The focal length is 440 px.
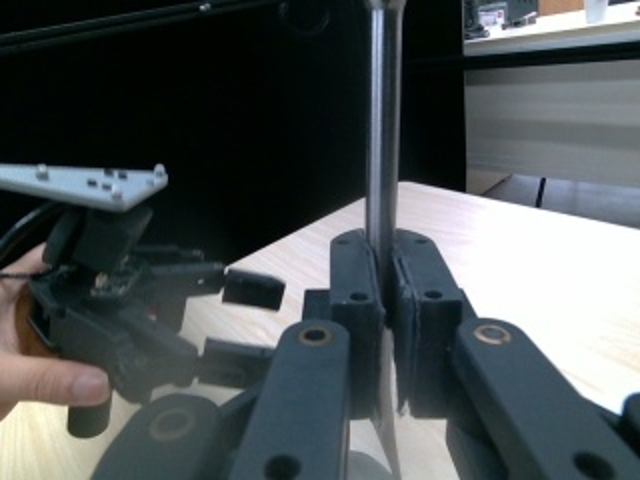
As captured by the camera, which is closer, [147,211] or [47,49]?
[147,211]

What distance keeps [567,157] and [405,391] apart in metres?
1.59

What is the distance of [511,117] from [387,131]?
1619 mm

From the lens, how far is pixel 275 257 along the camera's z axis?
22.90 inches

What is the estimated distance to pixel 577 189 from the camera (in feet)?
6.15

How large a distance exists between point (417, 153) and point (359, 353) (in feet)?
4.72

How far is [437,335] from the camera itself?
0.258ft

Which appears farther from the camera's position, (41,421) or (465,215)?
(465,215)

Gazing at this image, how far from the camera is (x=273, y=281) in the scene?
0.30 metres

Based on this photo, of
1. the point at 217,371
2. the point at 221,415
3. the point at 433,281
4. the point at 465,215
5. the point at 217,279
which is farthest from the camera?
the point at 465,215

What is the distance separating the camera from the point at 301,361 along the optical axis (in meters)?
0.07

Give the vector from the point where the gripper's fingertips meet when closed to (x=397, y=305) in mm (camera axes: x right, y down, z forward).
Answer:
(2, 5, -22)

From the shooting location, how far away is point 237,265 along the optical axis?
579 mm

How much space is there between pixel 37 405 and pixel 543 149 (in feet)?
5.09

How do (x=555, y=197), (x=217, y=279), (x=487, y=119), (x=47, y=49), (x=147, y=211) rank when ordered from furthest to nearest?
(x=555, y=197)
(x=487, y=119)
(x=47, y=49)
(x=217, y=279)
(x=147, y=211)

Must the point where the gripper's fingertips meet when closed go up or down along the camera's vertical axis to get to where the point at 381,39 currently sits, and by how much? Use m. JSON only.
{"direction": "up", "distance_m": 0.048}

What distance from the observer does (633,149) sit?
1.25 metres

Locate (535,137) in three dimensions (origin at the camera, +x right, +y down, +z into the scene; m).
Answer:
(0.749, -0.359, 1.472)

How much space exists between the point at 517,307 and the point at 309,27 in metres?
1.31

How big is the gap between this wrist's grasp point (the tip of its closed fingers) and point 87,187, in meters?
0.16

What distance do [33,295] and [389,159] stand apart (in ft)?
0.68

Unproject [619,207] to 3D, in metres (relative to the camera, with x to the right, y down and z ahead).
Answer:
(1.188, -0.131, 1.659)

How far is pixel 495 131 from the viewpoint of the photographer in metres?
1.59

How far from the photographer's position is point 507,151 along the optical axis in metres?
1.58

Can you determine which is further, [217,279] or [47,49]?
[47,49]

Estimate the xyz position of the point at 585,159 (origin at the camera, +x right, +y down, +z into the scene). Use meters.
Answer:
(0.866, -0.265, 1.372)

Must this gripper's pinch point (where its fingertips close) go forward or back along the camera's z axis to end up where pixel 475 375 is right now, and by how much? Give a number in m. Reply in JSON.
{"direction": "back", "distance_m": 0.047}
